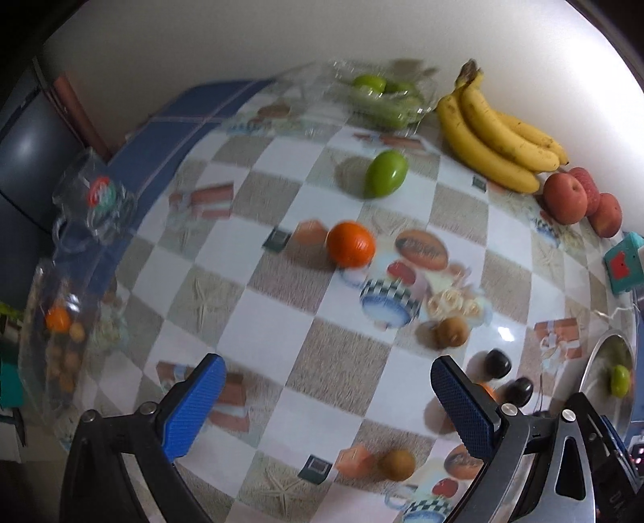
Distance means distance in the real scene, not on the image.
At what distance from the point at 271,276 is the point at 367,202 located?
4.64 inches

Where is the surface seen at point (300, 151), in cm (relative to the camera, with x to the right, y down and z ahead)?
(-3.0, -15.5, 26.1)

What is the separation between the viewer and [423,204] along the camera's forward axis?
0.758 ft

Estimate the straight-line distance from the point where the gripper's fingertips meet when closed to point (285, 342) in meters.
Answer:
0.071

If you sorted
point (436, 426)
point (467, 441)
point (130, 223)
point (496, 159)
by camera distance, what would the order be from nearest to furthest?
1. point (467, 441)
2. point (436, 426)
3. point (496, 159)
4. point (130, 223)

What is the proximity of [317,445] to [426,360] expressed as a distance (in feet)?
0.363

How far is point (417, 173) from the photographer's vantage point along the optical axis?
0.245m

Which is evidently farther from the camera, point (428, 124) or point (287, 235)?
point (428, 124)

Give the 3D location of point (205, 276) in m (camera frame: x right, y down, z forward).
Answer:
(-0.115, -0.007, 0.216)

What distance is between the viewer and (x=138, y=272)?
22.1cm

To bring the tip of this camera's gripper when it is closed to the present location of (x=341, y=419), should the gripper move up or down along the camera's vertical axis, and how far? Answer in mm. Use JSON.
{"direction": "down", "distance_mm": 70}

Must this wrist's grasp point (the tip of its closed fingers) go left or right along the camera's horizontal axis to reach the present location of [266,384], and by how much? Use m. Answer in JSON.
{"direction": "left", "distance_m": 0.047}

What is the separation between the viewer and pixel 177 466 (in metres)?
0.152

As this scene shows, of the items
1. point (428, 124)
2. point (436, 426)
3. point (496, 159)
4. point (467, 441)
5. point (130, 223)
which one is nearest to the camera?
point (467, 441)

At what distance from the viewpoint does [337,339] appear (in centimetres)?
19.3

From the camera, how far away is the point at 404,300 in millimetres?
201

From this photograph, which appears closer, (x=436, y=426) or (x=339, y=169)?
(x=436, y=426)

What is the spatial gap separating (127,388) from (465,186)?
1.426ft

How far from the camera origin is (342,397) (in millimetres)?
176

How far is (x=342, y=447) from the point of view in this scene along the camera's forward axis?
16.2 centimetres

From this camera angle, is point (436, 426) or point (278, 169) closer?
point (436, 426)

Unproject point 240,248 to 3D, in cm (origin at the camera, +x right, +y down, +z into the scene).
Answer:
(-8.1, -3.3, 22.4)

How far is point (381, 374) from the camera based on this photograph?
181 mm

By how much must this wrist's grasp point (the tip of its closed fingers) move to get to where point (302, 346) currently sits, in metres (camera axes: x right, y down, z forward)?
(-0.018, 0.015, 0.061)

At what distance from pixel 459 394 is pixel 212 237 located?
0.795 ft

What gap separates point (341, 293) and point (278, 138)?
0.216 metres

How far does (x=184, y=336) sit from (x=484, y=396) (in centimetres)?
22.6
